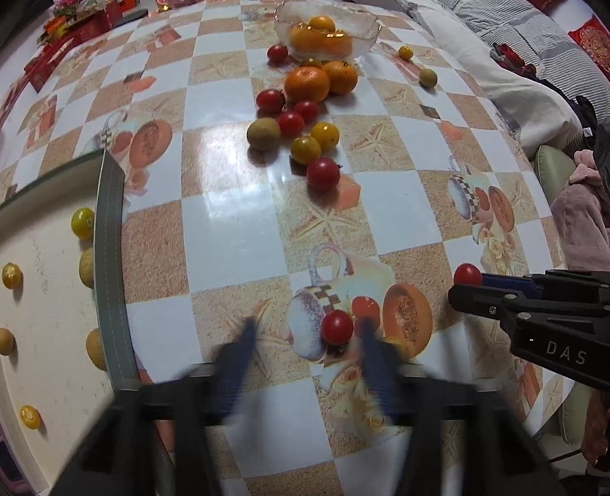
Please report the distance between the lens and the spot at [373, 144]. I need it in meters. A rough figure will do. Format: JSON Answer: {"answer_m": 0.20}
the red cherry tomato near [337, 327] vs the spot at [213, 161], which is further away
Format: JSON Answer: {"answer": "spot at [213, 161]"}
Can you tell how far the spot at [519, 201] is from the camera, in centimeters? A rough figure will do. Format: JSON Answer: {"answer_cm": 21}
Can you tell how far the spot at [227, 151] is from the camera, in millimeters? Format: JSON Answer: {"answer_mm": 174}
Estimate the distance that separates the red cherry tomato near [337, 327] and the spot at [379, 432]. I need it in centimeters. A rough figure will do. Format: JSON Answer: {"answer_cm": 9}
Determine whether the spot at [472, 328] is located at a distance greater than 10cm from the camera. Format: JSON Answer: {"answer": true}
